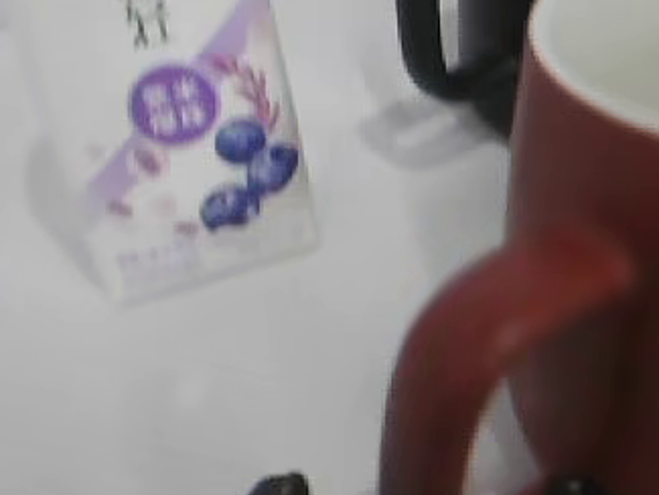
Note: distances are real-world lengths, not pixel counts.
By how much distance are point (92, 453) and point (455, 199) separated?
10.9 cm

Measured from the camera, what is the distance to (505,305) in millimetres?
120

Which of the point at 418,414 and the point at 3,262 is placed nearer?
the point at 418,414

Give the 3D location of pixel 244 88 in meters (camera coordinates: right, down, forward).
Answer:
(-0.018, -0.034, 0.218)

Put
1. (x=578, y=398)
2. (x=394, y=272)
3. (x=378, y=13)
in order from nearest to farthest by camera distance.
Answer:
(x=578, y=398)
(x=394, y=272)
(x=378, y=13)

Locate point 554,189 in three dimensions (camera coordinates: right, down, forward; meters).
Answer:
(0.031, -0.008, 0.135)

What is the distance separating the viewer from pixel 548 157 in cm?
13.6

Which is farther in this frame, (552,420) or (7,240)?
(7,240)

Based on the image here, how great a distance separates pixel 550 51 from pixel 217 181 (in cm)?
10.5

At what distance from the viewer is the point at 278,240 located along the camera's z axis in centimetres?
24.0

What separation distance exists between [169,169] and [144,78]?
2.1 centimetres

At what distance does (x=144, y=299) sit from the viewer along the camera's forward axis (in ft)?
0.781

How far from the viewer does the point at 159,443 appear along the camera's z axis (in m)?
0.200

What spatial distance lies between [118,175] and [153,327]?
0.116 feet

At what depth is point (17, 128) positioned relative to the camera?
0.322 metres

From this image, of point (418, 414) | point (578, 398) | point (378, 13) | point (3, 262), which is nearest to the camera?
point (418, 414)

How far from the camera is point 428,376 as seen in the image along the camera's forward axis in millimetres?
119

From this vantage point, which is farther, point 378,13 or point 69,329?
point 378,13

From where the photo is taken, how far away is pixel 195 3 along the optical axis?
0.677 feet

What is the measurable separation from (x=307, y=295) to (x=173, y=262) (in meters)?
0.032

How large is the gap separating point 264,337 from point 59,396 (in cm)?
4.5

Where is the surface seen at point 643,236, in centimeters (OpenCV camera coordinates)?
(3.9, -0.1, 12.2)

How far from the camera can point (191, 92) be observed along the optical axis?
21.5cm
